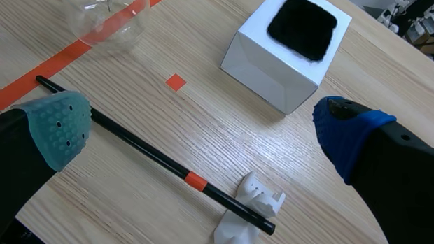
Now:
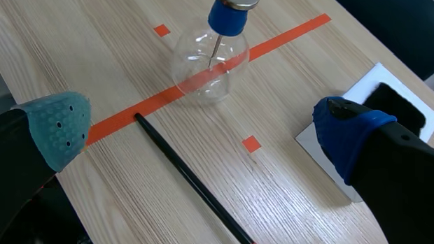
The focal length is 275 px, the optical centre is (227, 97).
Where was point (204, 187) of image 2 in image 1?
[129, 132]
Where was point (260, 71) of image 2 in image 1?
[172, 9]
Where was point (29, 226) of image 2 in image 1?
out of view
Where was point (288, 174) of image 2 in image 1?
[219, 103]
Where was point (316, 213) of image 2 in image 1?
[252, 133]
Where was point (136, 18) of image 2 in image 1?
out of view
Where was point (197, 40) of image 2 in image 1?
out of view
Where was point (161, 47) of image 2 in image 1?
[53, 1]
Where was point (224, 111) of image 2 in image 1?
[140, 56]
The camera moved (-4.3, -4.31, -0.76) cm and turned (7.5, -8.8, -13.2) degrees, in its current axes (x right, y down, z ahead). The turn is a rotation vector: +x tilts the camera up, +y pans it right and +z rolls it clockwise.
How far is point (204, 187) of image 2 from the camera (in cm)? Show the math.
Match in image 1: (129, 132)
Lens distortion: small
With the camera's turn undone = (129, 132) rotated by (-7.5, 8.8, 13.2) degrees = (163, 149)
Shift in x = 163 − 204 = -41 px
Pixels from centre = 163 − 227 = -64 px
Depth = (focal length × move right − pixels from centre × move ahead) / shift = (275 × (-4.3) − (-64) × (-0.76)) / (-41) = (-1182.5 − 48.64) / (-41) = -1231.14 / (-41) = 30.0 cm
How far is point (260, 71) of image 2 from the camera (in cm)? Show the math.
Match in image 1: (172, 9)
Lens distortion: small
With the camera's turn undone = (172, 9) rotated by (-7.5, 8.8, 13.2) degrees = (232, 43)
Shift in x = 232 − 260 = -28 px
Pixels from centre = 232 − 227 = 5 px
Depth = (focal length × move right − pixels from centre × move ahead) / shift = (275 × (-4.3) − 5 × (-0.76)) / (-28) = (-1182.5 − (-3.8)) / (-28) = -1178.7 / (-28) = 42.1 cm
